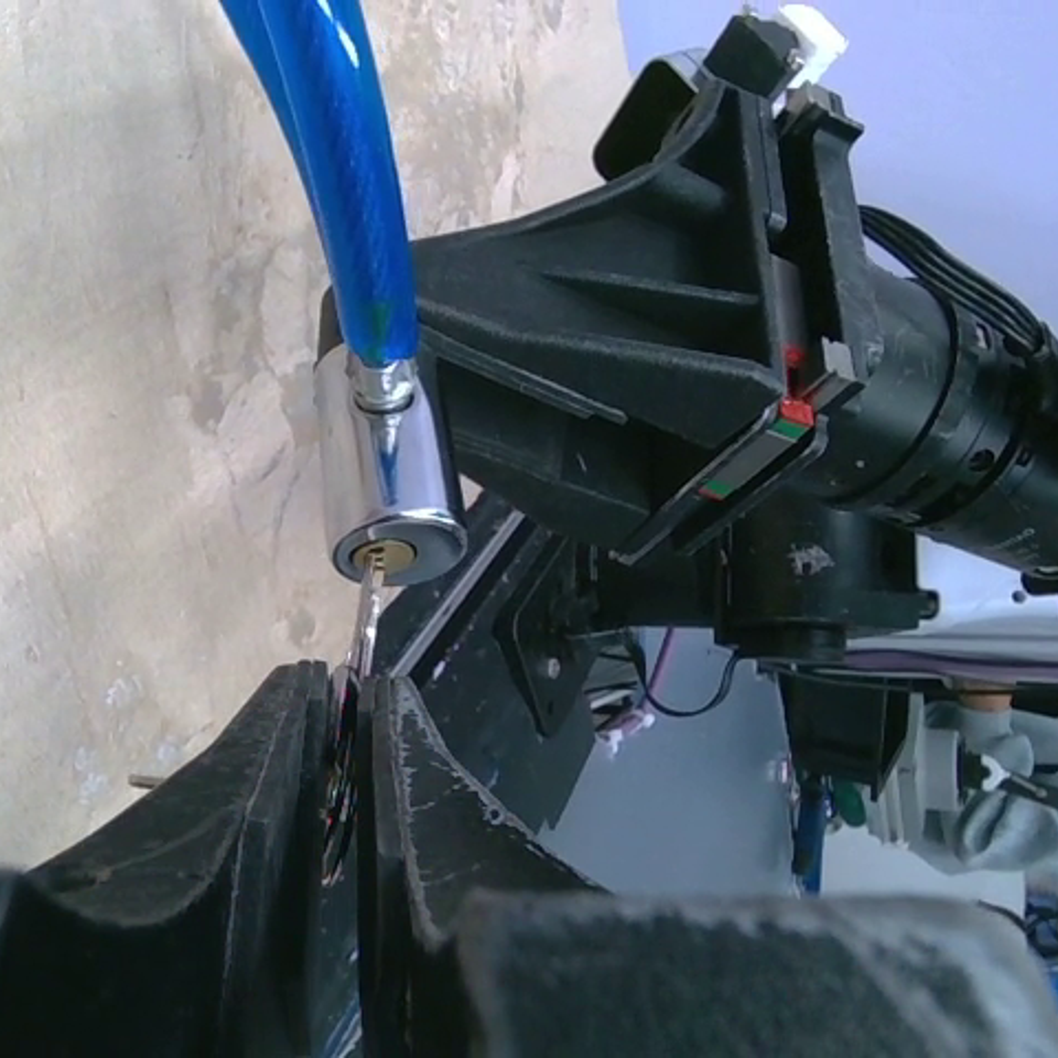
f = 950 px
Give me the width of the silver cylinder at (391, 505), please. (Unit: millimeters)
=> The width across the silver cylinder at (391, 505) works out to 21 mm.
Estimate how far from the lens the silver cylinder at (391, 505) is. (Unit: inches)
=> Measured from the camera, the silver cylinder at (391, 505) is 6 in away.
